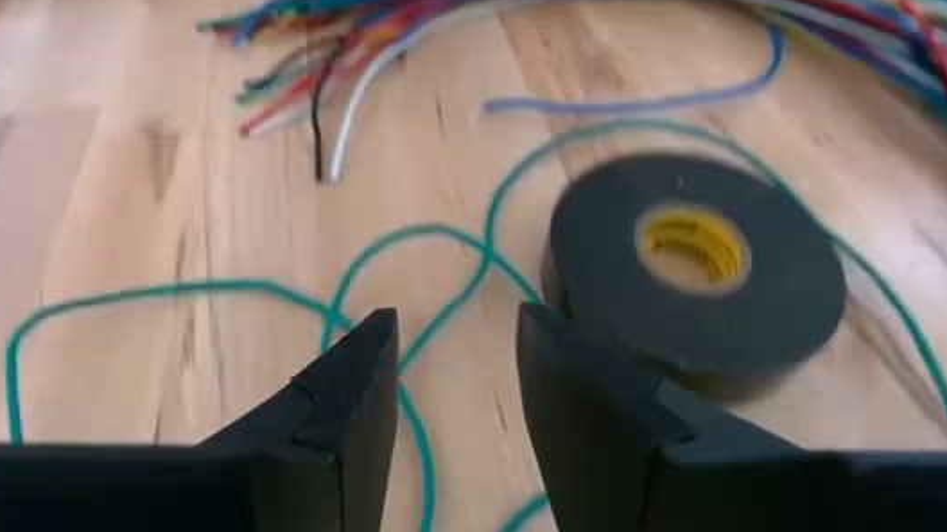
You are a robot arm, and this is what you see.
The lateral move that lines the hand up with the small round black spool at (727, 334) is 6.8 centimetres to the right.
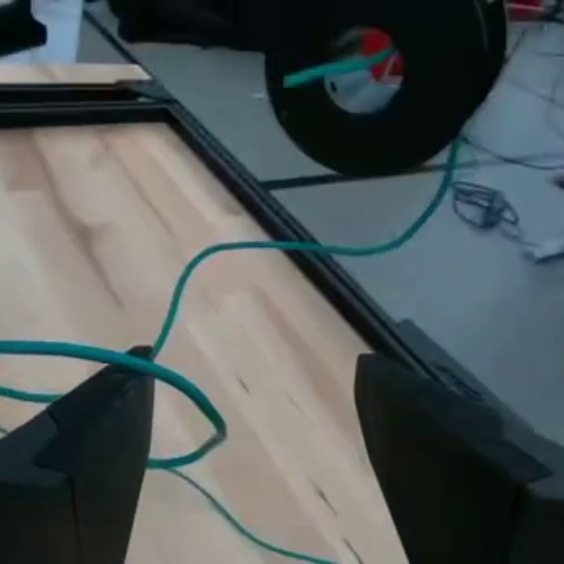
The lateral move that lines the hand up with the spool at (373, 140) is 4.1 centimetres to the right.
